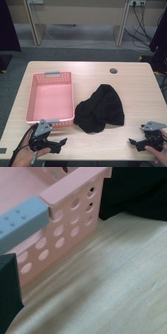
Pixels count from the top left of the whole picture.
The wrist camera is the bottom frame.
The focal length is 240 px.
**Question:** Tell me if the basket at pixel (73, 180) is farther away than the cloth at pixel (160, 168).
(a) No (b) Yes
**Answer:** a

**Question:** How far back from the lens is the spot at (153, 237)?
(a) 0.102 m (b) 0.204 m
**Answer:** b

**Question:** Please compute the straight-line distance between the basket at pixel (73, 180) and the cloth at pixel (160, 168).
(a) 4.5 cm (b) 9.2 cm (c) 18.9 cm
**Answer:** b

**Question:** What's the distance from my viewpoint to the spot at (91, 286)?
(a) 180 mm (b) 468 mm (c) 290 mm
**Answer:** a

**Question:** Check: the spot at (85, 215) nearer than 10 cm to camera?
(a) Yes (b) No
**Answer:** b

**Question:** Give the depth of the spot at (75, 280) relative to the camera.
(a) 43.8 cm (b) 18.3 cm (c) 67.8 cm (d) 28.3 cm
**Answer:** b

